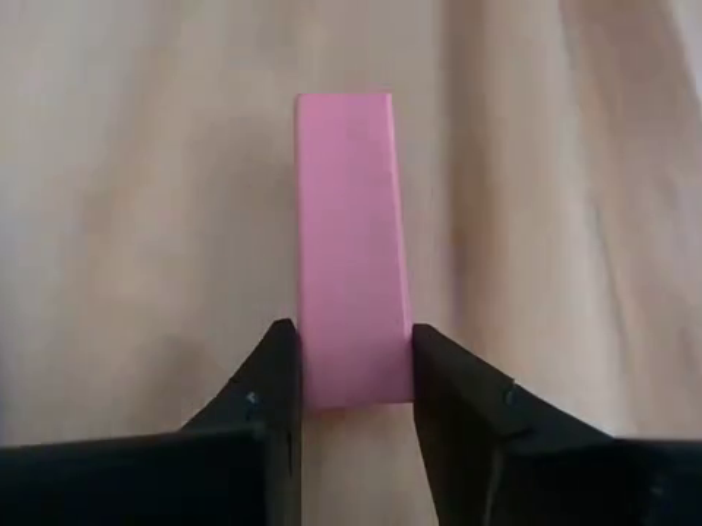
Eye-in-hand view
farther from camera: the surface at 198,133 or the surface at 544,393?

The surface at 198,133.

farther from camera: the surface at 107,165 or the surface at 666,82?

The surface at 666,82.

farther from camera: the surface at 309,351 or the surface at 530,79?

The surface at 530,79.

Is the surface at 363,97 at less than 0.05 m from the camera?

No.

